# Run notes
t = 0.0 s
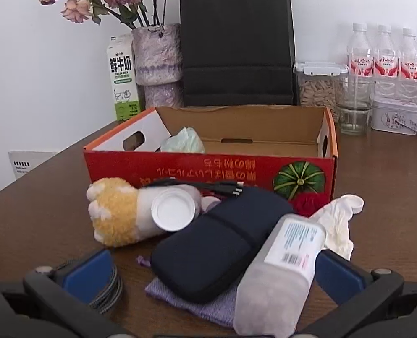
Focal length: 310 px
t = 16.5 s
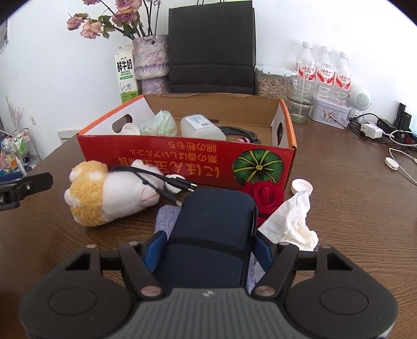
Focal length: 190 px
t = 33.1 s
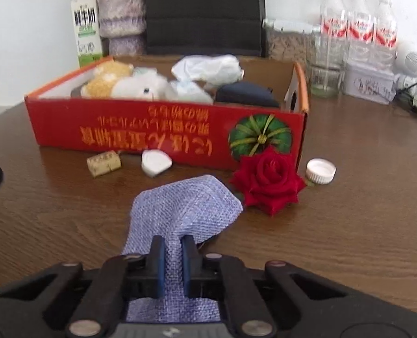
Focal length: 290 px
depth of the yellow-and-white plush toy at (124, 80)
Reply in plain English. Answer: Along the camera's viewing axis, the yellow-and-white plush toy at (124, 80) is 36.6cm out.
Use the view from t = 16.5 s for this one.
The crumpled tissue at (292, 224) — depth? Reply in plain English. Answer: The crumpled tissue at (292, 224) sits 17.1cm from the camera.
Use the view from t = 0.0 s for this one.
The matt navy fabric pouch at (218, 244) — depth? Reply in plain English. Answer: The range from the camera to the matt navy fabric pouch at (218, 244) is 25.6cm.
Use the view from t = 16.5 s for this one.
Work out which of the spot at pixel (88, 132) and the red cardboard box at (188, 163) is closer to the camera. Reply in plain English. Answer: Of the spot at pixel (88, 132) and the red cardboard box at (188, 163), the lower depth value goes to the red cardboard box at (188, 163).
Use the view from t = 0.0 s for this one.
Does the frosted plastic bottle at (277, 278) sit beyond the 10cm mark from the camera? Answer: Yes
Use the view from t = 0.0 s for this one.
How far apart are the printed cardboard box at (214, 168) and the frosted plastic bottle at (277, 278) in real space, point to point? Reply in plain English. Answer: The actual distance between the printed cardboard box at (214, 168) and the frosted plastic bottle at (277, 278) is close to 19.7cm.
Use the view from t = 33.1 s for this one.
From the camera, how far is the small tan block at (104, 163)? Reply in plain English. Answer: The distance from the camera to the small tan block at (104, 163) is 29.0cm.
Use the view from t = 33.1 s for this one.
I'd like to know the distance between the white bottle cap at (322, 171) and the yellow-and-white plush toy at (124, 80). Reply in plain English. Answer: The vector from the white bottle cap at (322, 171) to the yellow-and-white plush toy at (124, 80) has a length of 26.8cm.
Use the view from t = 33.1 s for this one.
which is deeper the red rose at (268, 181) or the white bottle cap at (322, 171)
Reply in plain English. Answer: Measured from the camera, the farther of the red rose at (268, 181) and the white bottle cap at (322, 171) is the white bottle cap.
